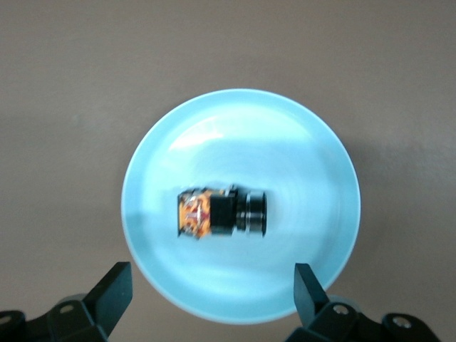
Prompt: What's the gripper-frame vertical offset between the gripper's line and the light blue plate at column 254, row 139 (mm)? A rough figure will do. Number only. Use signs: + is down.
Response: -85

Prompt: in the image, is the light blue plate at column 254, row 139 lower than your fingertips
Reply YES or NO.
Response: NO

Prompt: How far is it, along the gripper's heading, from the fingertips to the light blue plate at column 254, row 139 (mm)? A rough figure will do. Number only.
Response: 61

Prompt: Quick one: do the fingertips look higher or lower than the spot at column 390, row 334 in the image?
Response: higher

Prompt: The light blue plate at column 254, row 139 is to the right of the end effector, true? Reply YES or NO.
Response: YES

